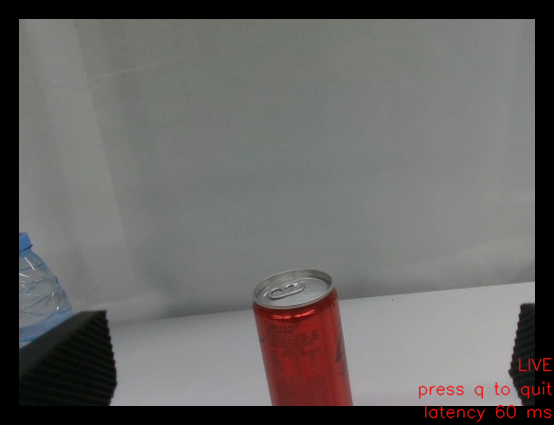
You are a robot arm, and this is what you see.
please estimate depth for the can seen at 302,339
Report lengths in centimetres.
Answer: About 29.1 centimetres
